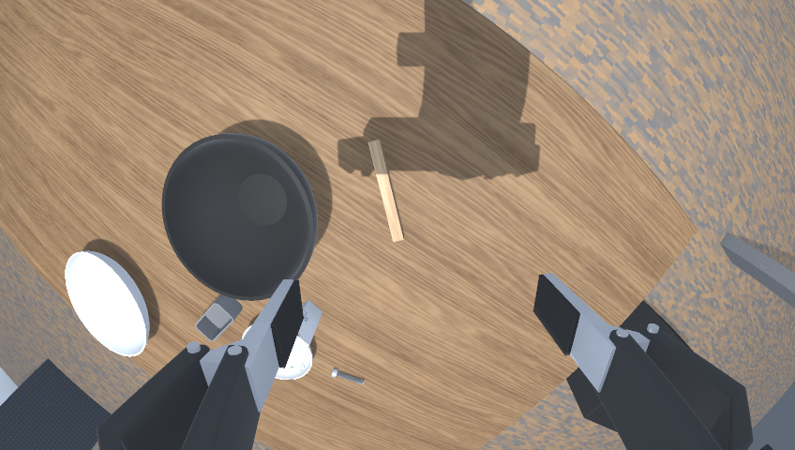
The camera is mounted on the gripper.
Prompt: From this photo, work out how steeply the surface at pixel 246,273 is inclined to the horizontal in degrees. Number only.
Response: 65

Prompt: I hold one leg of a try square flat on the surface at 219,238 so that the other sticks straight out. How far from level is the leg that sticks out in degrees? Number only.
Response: 39

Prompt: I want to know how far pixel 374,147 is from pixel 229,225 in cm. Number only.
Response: 19.6

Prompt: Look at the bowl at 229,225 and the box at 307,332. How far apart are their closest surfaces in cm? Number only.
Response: 5.4

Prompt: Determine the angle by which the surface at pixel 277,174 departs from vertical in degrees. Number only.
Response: 53

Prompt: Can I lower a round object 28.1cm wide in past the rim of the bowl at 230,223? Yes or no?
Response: no

